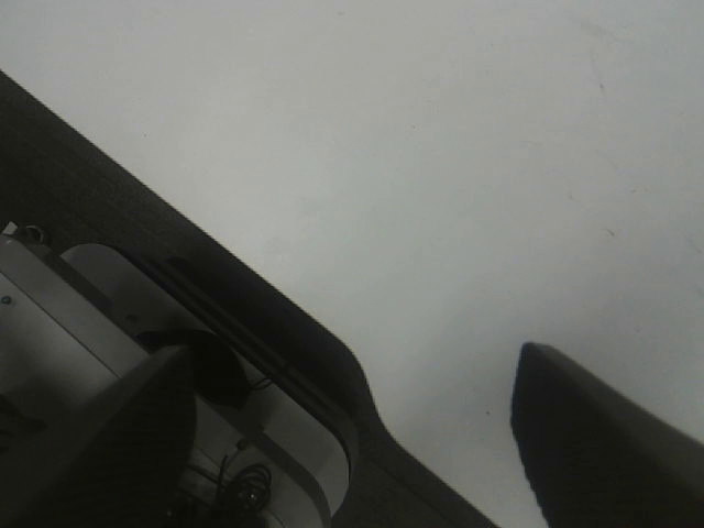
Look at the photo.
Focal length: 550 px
**Which lies at the greater depth: point x=22, y=311 or point x=403, y=184?**
point x=22, y=311

**I need the depth offset of point x=46, y=210 relative to point x=140, y=176, please. In metres, please. Digits only.**
0.878

**Please tell me the depth of point x=394, y=19 as seen from the camera. In metres, please. Digits only.**
0.333

**From the viewpoint of this shot, is point x=491, y=163 under 0.13 m away?**
No

